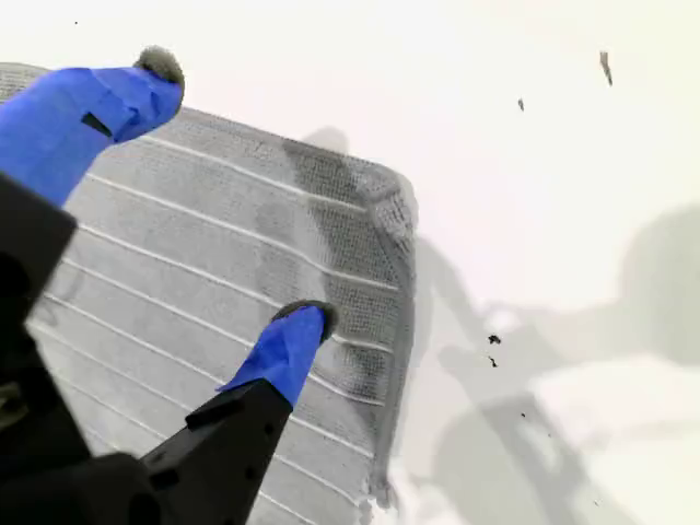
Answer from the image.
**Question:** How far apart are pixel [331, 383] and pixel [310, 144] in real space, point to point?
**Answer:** 9.1 cm

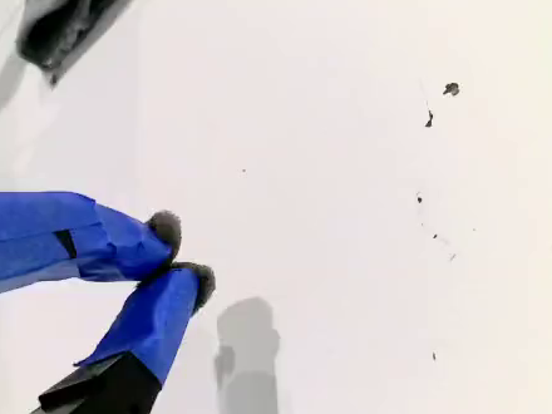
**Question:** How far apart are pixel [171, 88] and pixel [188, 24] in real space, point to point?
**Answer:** 3.1 cm

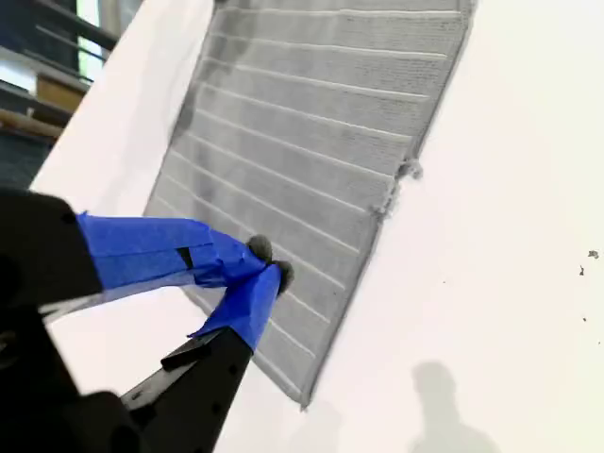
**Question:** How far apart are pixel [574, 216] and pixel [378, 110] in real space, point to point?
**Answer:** 13.9 cm

